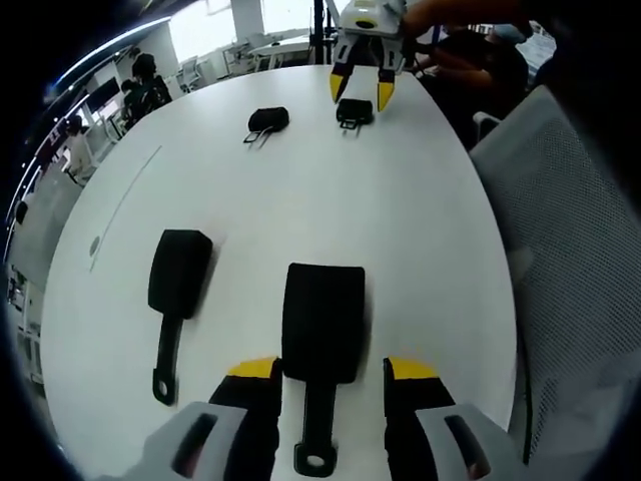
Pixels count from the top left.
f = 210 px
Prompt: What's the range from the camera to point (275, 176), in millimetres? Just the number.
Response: 206

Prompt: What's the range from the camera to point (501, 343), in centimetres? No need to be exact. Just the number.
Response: 13

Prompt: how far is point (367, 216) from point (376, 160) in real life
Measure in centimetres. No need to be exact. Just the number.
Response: 8

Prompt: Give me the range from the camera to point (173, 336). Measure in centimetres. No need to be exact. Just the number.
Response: 13

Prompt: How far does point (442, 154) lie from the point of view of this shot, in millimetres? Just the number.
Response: 223

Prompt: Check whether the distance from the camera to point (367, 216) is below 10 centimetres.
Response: No

